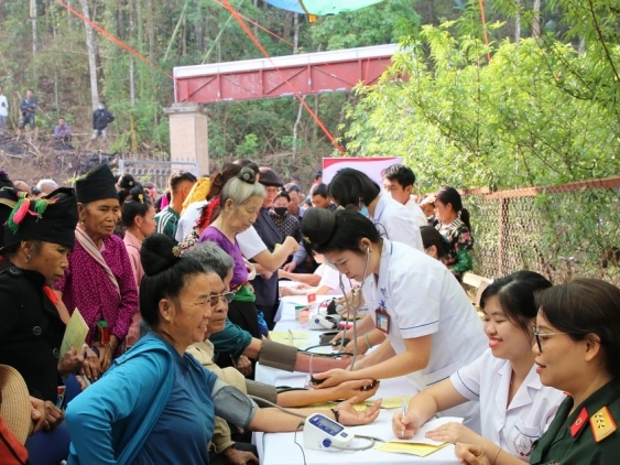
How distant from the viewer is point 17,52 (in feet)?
81.1

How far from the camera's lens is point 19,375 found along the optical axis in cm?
161

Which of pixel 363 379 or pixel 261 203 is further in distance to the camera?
pixel 261 203

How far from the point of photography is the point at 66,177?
1818 cm

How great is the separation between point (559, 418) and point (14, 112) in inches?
949

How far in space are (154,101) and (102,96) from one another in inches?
86.1

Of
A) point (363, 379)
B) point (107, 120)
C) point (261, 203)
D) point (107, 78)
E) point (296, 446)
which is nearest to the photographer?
point (296, 446)

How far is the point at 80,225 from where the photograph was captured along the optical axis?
2646 mm

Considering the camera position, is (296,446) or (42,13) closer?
(296,446)

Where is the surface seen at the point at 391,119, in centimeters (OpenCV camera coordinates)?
(106, -147, 890)

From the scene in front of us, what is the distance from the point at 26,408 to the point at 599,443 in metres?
1.25

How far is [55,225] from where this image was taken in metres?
1.95

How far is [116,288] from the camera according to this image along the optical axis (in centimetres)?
266

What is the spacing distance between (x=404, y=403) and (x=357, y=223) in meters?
0.59

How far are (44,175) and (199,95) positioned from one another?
6.35 m

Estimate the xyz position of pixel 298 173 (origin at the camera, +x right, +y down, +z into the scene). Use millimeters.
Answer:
(-397, -2084, 23922)

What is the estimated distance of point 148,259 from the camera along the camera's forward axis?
6.04 ft

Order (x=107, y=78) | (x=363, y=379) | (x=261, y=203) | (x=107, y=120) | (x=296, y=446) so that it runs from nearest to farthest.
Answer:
(x=296, y=446) → (x=363, y=379) → (x=261, y=203) → (x=107, y=120) → (x=107, y=78)

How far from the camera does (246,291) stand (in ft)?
9.95

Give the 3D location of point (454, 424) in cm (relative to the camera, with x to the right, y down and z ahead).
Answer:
(38, 51, 183)

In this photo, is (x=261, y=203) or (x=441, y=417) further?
(x=261, y=203)

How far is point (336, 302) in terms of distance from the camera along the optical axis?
12.7 ft

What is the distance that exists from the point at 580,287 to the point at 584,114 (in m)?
2.14
